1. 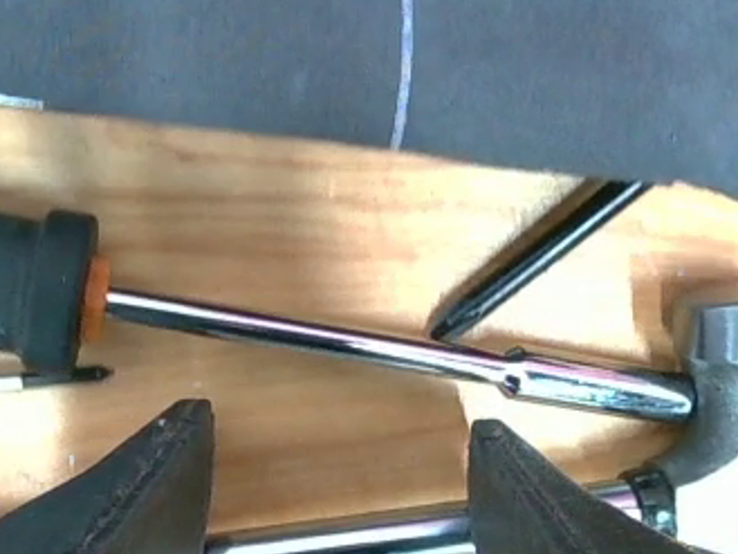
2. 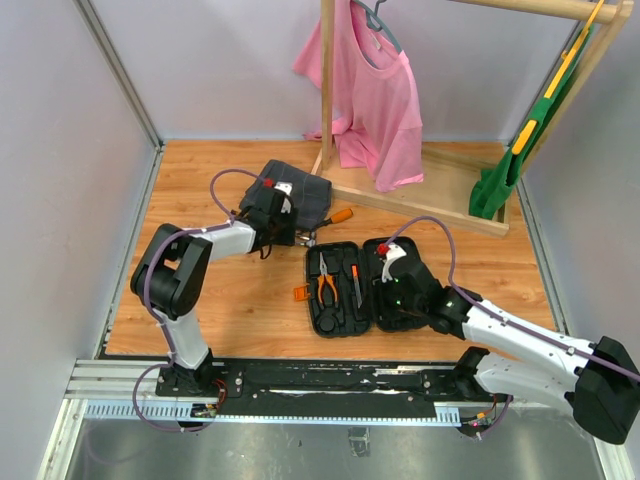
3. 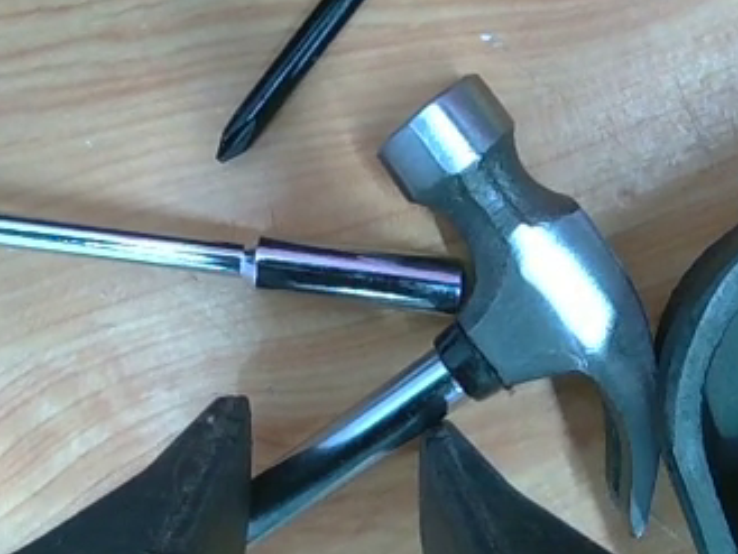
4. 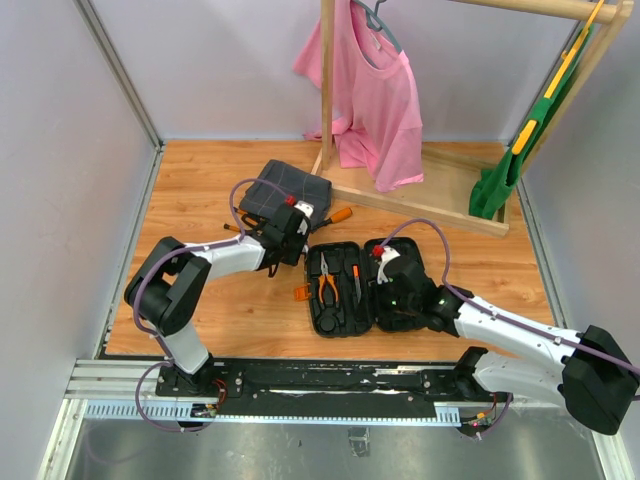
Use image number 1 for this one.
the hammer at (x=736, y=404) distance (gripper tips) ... 2.7in
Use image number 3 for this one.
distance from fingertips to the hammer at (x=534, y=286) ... 1.7in
